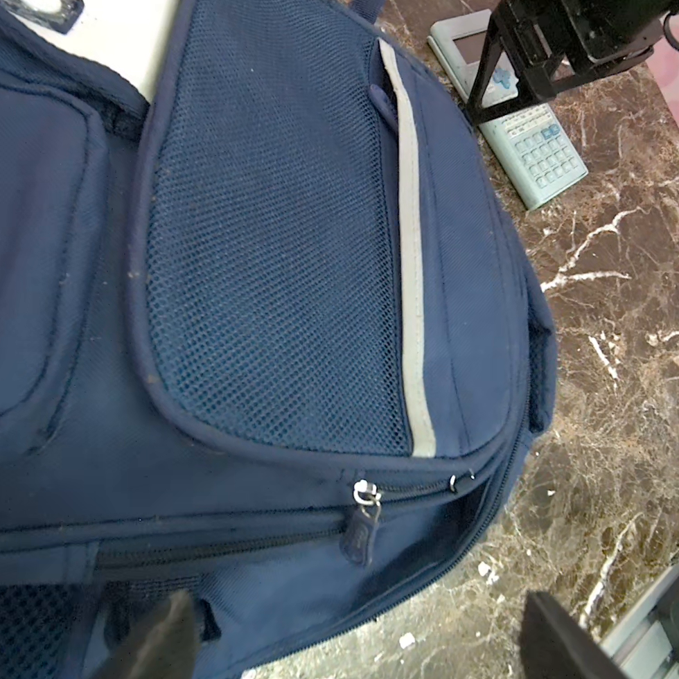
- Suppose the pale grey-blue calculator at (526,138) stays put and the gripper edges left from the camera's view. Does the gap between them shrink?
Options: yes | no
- no
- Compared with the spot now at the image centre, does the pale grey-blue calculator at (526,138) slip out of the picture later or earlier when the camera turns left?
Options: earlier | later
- earlier
